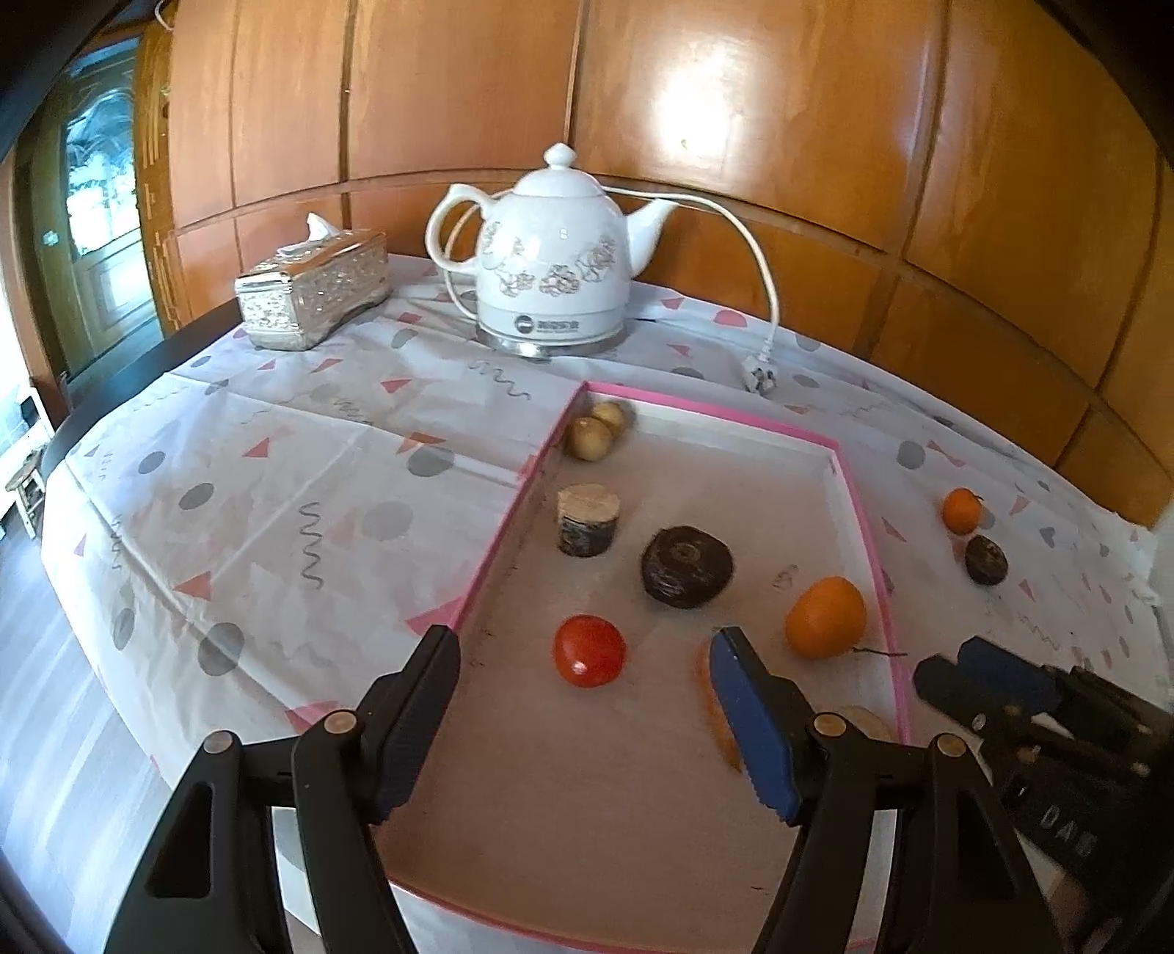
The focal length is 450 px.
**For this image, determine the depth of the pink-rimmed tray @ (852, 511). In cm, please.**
~23.4 cm

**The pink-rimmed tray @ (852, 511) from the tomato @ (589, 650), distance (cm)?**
~18.0 cm

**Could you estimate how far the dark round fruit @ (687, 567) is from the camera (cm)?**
~19.5 cm

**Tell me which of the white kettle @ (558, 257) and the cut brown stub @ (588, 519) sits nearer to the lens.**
The cut brown stub

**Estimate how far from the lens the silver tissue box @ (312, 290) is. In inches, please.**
~14.6 in

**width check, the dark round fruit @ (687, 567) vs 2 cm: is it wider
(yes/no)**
Yes

